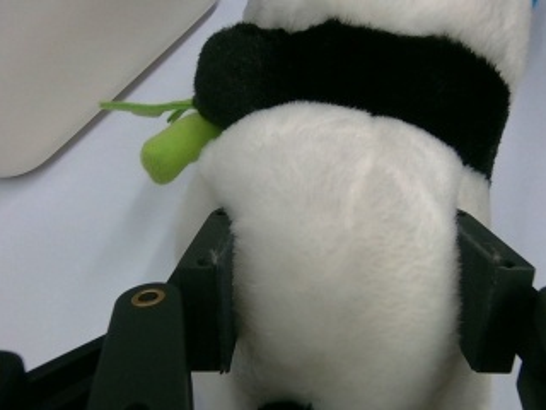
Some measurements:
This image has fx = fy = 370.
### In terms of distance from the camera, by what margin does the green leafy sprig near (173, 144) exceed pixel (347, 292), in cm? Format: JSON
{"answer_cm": 4.4}

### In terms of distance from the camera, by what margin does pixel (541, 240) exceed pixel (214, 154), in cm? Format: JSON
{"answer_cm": 11.1}

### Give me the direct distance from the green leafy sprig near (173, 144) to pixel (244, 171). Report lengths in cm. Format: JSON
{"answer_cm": 4.1}

